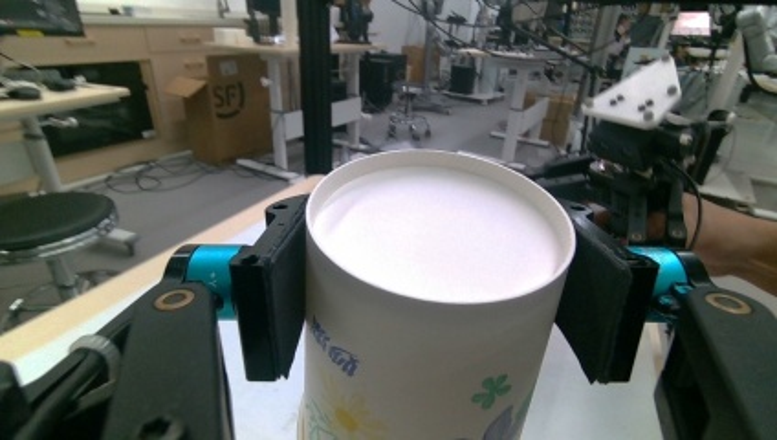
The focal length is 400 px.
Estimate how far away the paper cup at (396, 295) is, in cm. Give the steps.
True size ≈ 5.1 cm
Edges: (308, 293), (557, 300)
Size in pixels = √((557 − 308)² + (300 − 293)²) = 249 px
Depth = focal length × true size ÷ size in pixels = 400 × 5.1 ÷ 249 = 8.2 cm
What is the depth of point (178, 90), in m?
2.34
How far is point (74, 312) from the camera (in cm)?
39.7
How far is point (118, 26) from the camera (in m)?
2.21
